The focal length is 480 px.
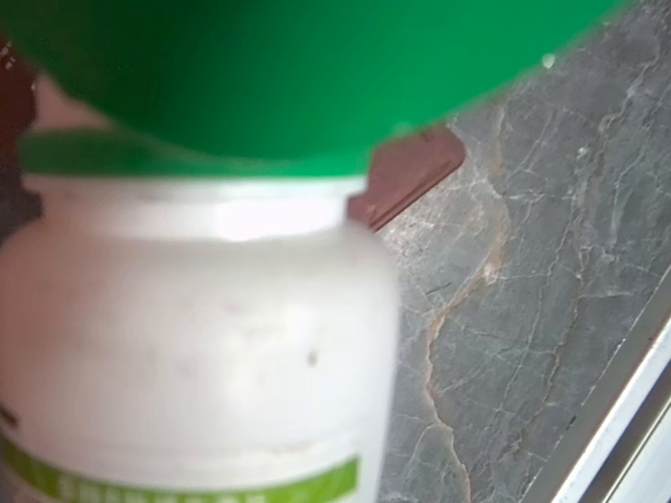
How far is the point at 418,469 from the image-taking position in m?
0.181

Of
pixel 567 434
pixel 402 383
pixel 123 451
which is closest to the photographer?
pixel 123 451

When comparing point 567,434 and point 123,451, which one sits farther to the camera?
point 567,434

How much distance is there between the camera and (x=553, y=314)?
0.647 ft

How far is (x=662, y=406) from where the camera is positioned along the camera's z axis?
213 mm

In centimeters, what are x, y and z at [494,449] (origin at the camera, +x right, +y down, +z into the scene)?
(5.3, 6.6, 19.1)

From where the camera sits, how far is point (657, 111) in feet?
0.683

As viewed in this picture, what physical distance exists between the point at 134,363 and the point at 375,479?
0.107 feet

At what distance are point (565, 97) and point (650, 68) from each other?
0.031 meters

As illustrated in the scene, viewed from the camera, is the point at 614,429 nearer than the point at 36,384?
No

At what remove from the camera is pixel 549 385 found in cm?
19.8

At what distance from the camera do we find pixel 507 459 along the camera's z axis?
193 mm

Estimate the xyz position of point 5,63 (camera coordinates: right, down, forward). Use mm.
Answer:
(-87, -48, 113)

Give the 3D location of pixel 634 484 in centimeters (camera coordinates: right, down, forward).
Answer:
(10.3, 8.1, 21.0)

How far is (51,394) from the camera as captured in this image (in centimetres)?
4.0

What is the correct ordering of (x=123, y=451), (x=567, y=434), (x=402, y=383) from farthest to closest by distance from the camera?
(x=567, y=434), (x=402, y=383), (x=123, y=451)

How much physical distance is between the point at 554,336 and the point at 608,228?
0.127 ft

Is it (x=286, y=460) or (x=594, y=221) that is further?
(x=594, y=221)

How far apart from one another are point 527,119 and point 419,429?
0.344 ft

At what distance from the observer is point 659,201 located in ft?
0.688

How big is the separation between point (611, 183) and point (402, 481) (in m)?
0.120

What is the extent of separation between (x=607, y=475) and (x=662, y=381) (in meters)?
0.037

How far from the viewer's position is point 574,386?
0.201 m
